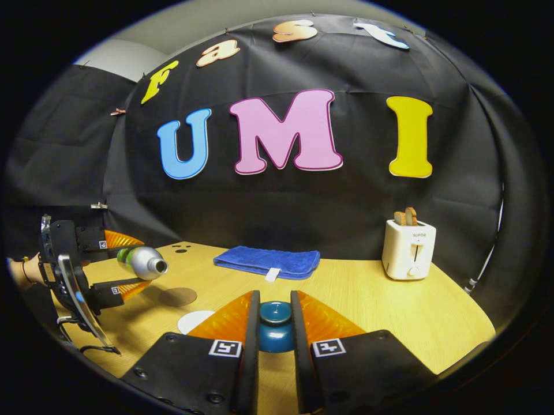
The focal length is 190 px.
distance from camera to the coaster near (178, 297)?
About 374 mm
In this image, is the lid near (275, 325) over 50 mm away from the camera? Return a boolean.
True
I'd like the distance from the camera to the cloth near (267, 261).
About 618 mm
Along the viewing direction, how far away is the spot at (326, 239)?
About 638 mm
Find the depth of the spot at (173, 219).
About 876 mm
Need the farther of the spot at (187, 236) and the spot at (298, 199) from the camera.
The spot at (187, 236)
